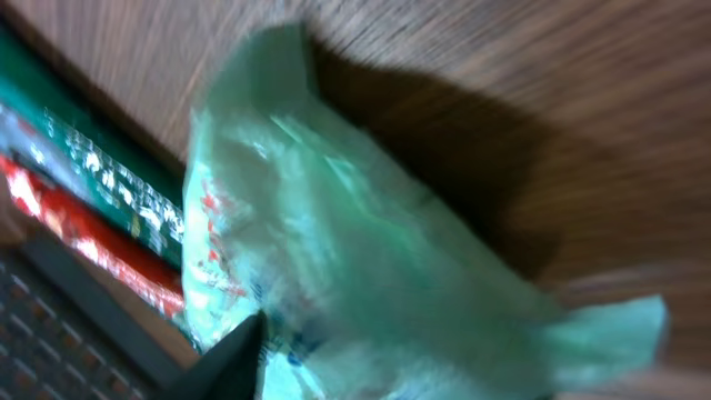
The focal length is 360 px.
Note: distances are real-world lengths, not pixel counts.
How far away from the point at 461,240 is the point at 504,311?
15mm

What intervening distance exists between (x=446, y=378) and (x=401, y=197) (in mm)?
35

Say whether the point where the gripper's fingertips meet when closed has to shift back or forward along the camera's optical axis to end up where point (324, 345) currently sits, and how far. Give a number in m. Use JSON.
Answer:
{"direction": "back", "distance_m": 0.018}

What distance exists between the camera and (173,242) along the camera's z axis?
14.1cm

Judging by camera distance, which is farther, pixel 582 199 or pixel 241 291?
pixel 241 291

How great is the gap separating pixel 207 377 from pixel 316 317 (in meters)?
0.02

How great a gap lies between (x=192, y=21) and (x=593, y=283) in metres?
0.10

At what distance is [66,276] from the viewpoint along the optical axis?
38.6 cm

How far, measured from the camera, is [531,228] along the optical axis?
6.5 cm

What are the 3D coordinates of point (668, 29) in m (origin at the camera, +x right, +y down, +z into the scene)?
(0.036, -0.019, 0.041)

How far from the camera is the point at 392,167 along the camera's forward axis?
67 mm

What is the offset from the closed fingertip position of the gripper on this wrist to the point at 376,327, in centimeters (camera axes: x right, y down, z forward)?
(0.5, -1.0, -2.4)

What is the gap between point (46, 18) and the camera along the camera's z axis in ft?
0.39

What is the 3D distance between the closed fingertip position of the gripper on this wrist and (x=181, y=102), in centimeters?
8.0

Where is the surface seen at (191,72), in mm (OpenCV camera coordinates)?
(-42, -33, 93)

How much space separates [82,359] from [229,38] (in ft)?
1.46

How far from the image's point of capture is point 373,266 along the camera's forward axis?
0.07 m

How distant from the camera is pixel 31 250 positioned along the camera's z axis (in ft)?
1.23

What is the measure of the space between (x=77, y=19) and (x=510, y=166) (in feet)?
0.42

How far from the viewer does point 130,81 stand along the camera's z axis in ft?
0.37

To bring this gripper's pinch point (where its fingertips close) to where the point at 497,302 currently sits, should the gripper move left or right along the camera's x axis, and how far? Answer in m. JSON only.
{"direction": "right", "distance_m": 0.027}

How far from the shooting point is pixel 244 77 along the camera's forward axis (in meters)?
0.07

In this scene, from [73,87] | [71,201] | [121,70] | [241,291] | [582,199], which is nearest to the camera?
[582,199]

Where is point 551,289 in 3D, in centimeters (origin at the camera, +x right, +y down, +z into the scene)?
(3.9, 1.8, 7.1)

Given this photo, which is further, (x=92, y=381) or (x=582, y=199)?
(x=92, y=381)

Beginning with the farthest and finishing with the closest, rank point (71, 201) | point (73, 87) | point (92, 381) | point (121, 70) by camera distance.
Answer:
point (92, 381) → point (71, 201) → point (73, 87) → point (121, 70)

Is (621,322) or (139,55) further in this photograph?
(139,55)
